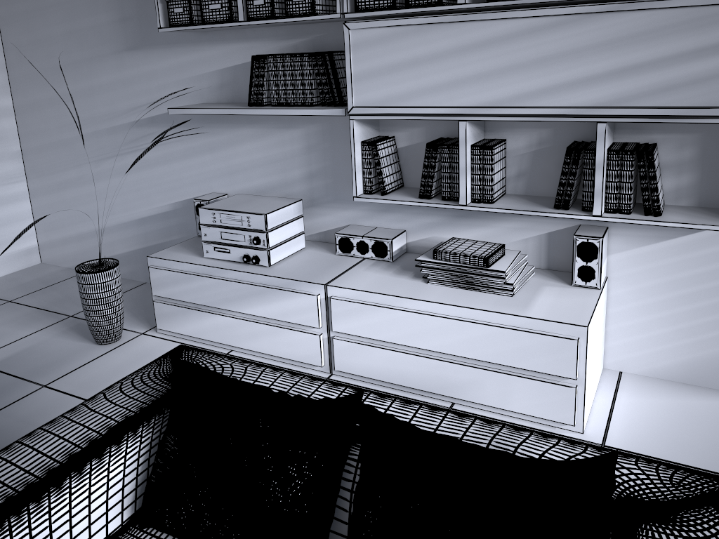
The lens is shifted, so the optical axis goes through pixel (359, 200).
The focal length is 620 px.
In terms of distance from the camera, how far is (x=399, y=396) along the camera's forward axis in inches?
107

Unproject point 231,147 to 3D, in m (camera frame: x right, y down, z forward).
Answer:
(-0.75, -0.31, 3.61)

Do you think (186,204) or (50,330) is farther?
(186,204)

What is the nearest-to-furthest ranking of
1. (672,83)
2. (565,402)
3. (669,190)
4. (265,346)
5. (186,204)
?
(672,83) < (565,402) < (669,190) < (265,346) < (186,204)

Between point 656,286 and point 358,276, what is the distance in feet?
4.28

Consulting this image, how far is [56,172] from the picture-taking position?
14.5ft

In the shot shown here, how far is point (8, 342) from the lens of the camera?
3416 mm

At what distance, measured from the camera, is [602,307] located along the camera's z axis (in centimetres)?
263

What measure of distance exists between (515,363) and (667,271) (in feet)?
2.63

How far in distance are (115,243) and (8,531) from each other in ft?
10.2

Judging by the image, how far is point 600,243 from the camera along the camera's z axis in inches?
101

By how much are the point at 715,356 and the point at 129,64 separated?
3.52 meters

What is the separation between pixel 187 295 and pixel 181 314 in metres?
0.13

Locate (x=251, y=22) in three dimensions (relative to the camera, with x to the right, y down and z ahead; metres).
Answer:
(-0.52, -0.86, 3.00)

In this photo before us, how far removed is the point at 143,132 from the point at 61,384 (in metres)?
1.63

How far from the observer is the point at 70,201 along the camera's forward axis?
4.43 metres

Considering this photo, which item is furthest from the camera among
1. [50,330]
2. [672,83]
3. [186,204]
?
[186,204]

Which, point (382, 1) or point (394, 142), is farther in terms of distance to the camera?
point (394, 142)

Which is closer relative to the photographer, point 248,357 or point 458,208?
point 458,208

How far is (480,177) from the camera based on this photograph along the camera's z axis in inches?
106

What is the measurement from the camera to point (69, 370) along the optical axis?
3.08 m

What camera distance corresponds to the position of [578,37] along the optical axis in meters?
2.31

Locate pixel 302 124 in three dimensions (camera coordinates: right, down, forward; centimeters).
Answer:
(-31, -41, 334)
